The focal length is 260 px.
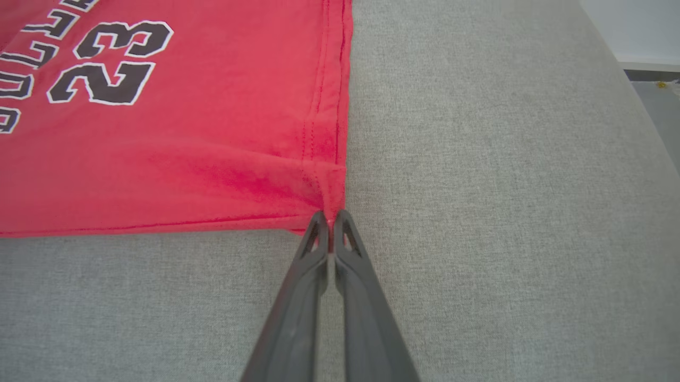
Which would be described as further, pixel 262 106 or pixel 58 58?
pixel 58 58

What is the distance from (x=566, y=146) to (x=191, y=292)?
271mm

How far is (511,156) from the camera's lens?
0.589ft

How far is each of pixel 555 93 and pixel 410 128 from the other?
0.130m

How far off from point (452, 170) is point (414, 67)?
9.3cm

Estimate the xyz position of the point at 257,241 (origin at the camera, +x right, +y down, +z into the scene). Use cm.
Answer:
(-5.1, 1.8, 15.9)

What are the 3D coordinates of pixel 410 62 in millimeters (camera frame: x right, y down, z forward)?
(56, -119, 206)

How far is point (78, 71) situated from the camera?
202mm

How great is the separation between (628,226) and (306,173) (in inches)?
8.56

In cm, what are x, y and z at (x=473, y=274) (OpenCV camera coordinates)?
(7.9, 3.7, 15.4)

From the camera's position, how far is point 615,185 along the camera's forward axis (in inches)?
6.99

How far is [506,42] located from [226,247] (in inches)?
10.99

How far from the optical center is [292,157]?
0.565 ft

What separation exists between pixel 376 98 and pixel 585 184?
0.517ft

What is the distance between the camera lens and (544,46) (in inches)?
8.81

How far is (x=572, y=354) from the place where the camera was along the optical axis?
0.144m

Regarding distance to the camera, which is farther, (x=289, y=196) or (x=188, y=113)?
(x=188, y=113)

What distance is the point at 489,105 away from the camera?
0.194 m

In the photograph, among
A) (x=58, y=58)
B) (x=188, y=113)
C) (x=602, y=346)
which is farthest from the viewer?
(x=58, y=58)

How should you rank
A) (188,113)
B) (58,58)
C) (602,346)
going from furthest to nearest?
(58,58), (188,113), (602,346)

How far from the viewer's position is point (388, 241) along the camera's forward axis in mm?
158

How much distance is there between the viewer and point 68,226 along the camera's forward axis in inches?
6.34

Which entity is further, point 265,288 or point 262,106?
point 262,106
